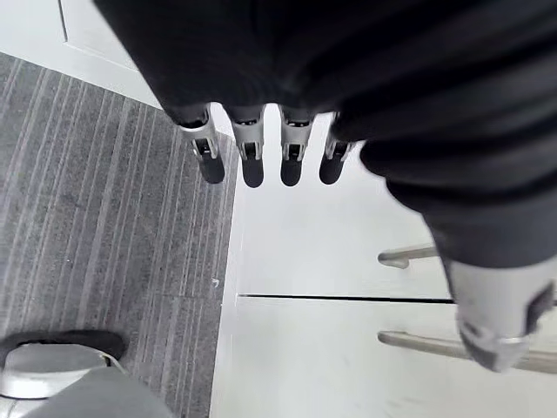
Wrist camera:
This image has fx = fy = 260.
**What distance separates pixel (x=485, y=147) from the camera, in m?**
Approximately 0.053 m.

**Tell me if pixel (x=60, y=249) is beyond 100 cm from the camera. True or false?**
false

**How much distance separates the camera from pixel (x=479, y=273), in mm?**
72 mm or so.

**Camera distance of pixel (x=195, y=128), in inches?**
About 4.5 in from the camera.

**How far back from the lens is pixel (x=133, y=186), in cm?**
57.6 cm, roughly.

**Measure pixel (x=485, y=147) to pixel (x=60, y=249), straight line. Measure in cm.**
About 64.9 cm, straight-line.

